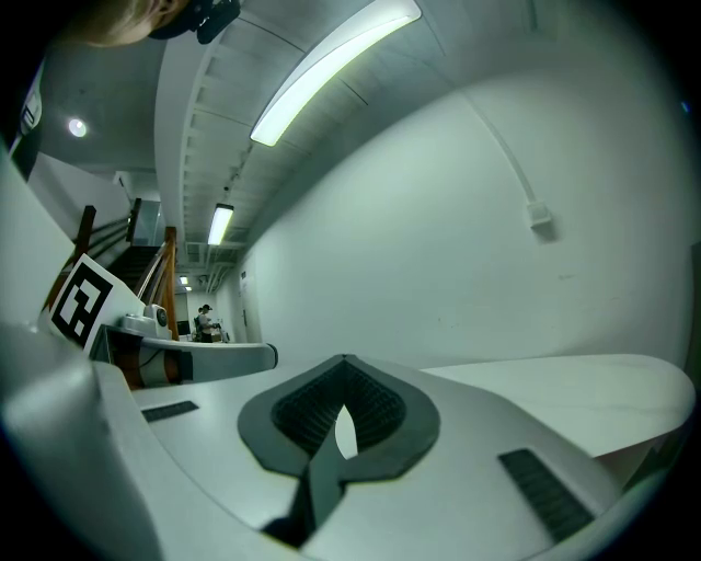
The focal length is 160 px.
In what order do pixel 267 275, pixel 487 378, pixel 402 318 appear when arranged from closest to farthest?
pixel 487 378 < pixel 402 318 < pixel 267 275

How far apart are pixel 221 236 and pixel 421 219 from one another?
2.59 metres

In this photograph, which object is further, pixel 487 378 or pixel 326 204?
pixel 326 204

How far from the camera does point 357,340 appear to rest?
1.06 meters

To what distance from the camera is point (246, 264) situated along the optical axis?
8.814ft

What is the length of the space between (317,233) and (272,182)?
112.0cm

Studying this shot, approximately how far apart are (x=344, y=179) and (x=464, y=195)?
83.0cm

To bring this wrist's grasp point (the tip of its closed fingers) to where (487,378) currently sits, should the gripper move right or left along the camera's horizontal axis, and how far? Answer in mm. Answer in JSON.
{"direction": "right", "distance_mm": 533}

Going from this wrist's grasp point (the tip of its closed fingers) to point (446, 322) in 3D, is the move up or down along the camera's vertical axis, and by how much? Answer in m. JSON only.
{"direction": "down", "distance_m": 0.159}

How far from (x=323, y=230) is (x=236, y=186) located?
141.1cm

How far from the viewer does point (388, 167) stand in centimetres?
88.1

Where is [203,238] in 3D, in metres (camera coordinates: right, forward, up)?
(-2.727, 2.443, 0.732)

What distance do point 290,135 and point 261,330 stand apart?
2510mm

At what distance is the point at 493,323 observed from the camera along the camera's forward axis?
0.56 m

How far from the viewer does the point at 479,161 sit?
558 mm

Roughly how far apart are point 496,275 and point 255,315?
2.89 metres

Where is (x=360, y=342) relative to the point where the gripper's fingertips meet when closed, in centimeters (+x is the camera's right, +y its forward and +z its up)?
(7.9, 93.7, -37.2)

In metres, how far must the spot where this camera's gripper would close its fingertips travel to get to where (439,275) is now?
0.76

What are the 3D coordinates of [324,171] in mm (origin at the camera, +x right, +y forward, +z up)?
(-215, 1266, 908)

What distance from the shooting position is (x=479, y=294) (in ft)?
1.99

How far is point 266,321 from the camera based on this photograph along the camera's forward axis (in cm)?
211.9

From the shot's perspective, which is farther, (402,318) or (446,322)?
(402,318)

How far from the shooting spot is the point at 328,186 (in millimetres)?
1237

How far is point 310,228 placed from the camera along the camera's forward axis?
139.1 cm

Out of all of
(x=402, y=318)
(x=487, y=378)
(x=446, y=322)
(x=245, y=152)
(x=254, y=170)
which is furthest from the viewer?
(x=254, y=170)

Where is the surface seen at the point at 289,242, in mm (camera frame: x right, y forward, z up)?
(-622, 1634, 362)

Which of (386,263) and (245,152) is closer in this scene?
(386,263)
